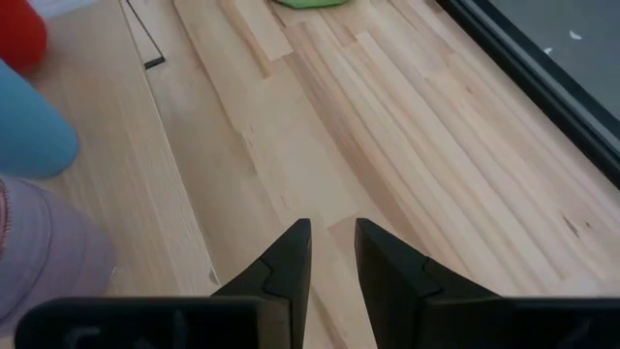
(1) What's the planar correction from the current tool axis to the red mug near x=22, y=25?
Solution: left by 25.9 centimeters / up by 8.3 centimeters
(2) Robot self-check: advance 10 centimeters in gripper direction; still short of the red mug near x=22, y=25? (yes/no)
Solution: yes
